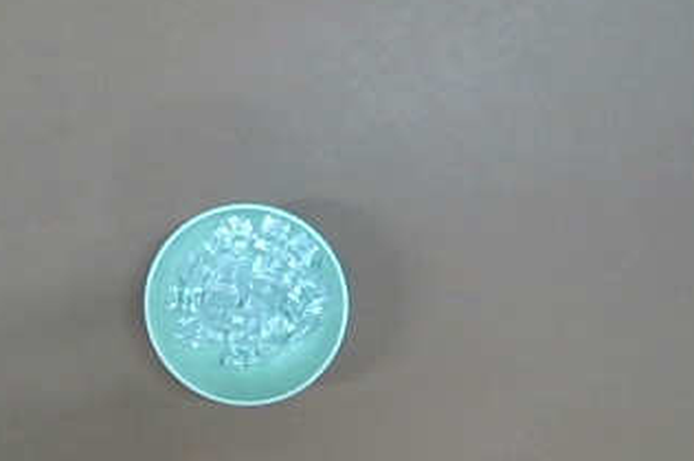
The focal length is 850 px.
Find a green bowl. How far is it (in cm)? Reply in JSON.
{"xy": [157, 299], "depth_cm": 57.2}
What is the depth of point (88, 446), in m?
0.621
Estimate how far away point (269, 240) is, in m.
0.581
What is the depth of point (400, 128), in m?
0.598
